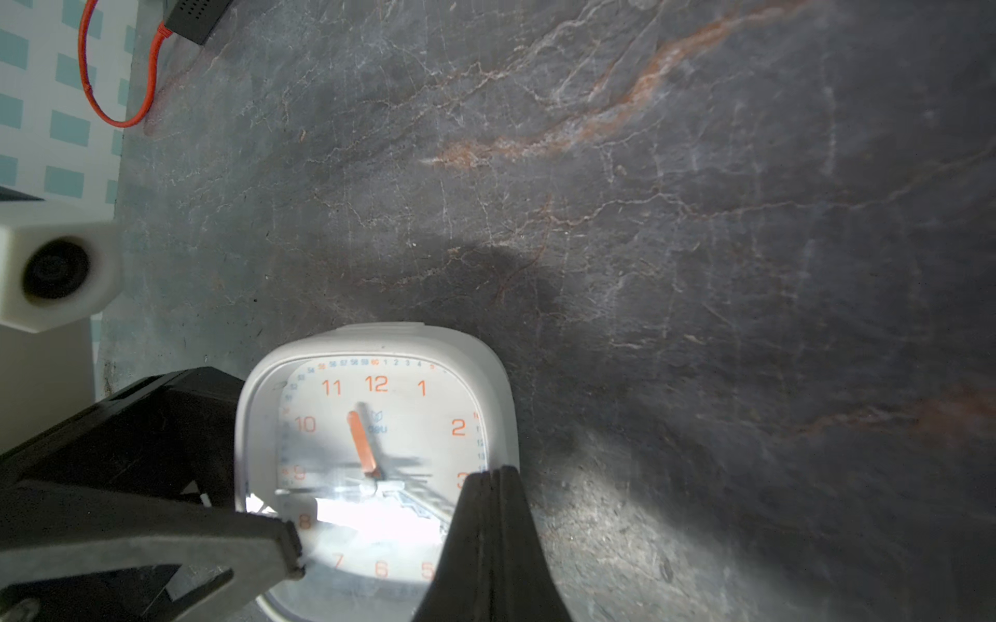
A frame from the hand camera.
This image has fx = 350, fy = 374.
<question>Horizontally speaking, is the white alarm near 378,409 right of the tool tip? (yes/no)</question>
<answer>no</answer>
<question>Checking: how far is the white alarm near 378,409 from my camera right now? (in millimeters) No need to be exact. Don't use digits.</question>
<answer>one hundred twenty-one millimetres</answer>
